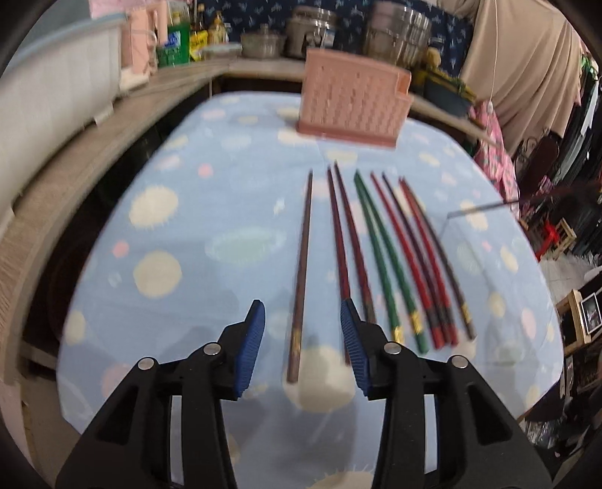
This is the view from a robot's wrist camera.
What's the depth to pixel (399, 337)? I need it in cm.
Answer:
17.1 centimeters
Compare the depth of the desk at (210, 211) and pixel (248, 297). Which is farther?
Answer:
the desk at (210, 211)
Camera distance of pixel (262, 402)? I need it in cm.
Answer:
13.2 centimeters
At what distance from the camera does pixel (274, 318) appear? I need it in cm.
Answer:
17.3 centimeters
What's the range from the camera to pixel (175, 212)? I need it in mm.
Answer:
222 millimeters
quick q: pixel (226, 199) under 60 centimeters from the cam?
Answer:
yes
